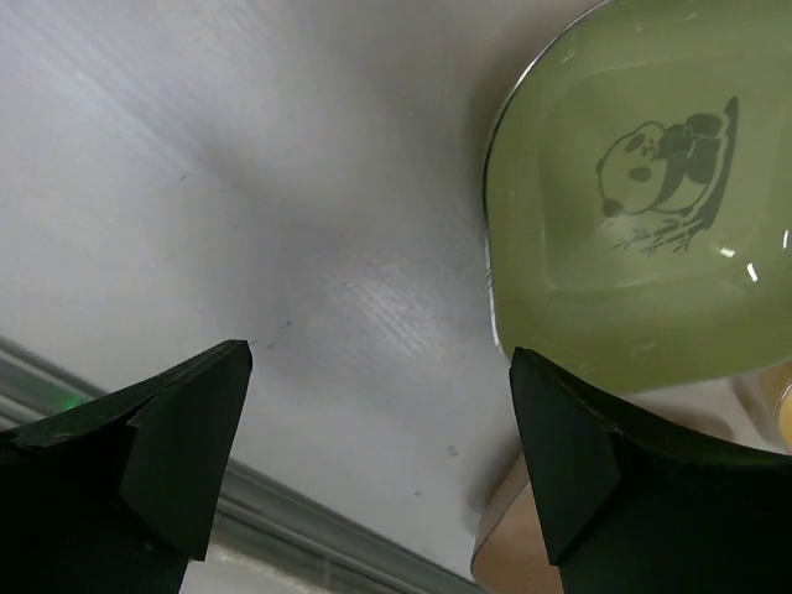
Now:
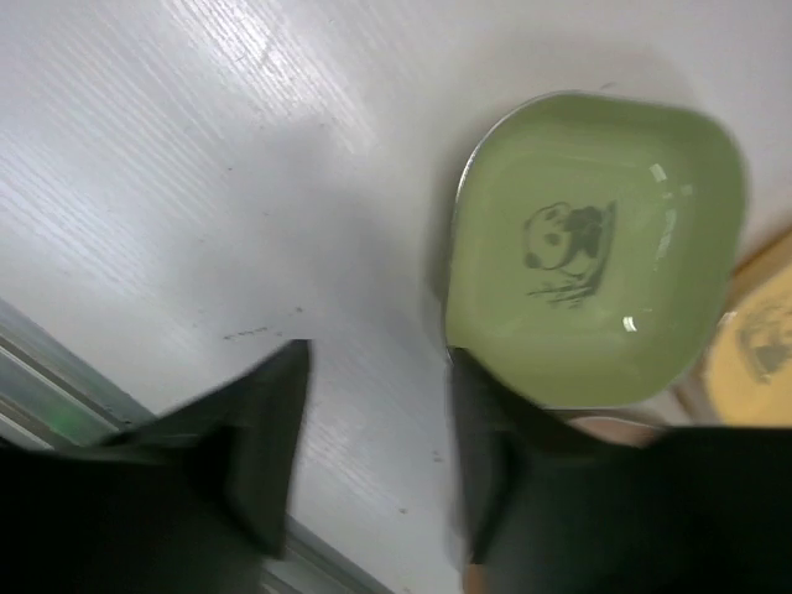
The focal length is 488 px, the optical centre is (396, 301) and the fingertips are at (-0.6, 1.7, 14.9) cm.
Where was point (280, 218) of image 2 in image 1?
[247, 230]
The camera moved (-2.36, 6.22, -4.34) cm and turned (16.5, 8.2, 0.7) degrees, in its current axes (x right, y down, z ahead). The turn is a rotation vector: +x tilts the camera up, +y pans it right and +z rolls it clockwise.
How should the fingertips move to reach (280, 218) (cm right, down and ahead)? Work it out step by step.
Same point in image 1: (247, 230)
Lens distortion: small
Corrected for the turn = (247, 230) rotated by (-16.5, -8.2, -0.7) degrees = (166, 374)
Shift in y = 374 - 218 = 156 px
Pixels from centre = 374 - 301 = 73 px
Depth = (focal length * move down - pixels from centre * move ahead) / shift = (488 * 6.22 - 73 * (-4.34)) / 156 = (3035.36 - (-316.82)) / 156 = 3352.18 / 156 = 21.5 cm
Right of the camera = (x - centre x) * depth / focal length = (280 - 396) * 21.5 / 488 = -5.1 cm
Down from the camera = (y - centre y) * depth / focal length = (218 - 301) * 21.5 / 488 = -3.7 cm
Offset = (right, down, depth) - fingertips = (-5.1, -3.7, 21.5) - (-0.6, 1.7, 14.9) = (-4.5, -5.4, 6.6) cm
If I closed now, would that point be between the fingertips? no
